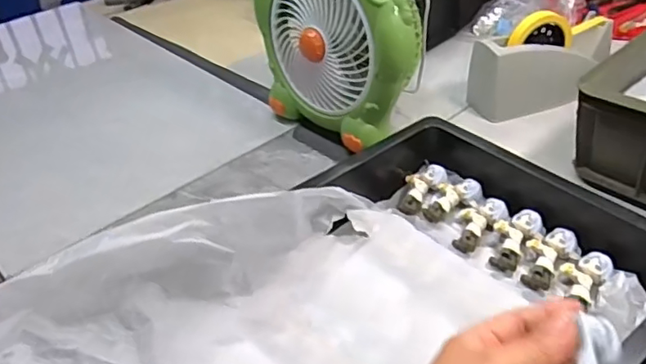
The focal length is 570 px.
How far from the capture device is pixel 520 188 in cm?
54.5

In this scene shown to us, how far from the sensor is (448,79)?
0.816m

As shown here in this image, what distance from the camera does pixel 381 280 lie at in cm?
48.3

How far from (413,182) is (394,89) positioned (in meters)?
0.110

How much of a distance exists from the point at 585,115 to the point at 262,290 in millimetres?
374

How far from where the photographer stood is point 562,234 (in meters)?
0.483

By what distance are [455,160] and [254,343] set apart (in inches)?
10.79

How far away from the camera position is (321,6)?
630 millimetres

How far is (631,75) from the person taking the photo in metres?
0.607

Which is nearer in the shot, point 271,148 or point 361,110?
point 361,110

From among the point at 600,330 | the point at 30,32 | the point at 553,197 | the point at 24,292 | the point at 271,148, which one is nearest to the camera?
the point at 600,330

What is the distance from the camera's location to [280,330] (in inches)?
17.79

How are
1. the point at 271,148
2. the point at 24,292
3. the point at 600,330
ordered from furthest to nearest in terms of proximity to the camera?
the point at 271,148 → the point at 24,292 → the point at 600,330

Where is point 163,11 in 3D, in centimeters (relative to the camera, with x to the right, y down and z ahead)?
(-32.1, -34.5, 115.3)

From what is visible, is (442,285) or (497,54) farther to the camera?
(497,54)

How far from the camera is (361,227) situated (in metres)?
0.516

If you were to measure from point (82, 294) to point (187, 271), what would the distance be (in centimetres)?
7.2

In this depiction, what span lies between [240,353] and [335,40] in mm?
366

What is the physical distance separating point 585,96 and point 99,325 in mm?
488

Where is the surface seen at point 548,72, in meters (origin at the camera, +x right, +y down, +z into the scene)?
(0.288, -0.140, 0.699)

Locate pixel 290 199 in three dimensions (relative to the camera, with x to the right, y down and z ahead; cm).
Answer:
(-2.6, 1.4, 47.0)

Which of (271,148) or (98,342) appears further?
(271,148)

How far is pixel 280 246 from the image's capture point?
0.480 metres
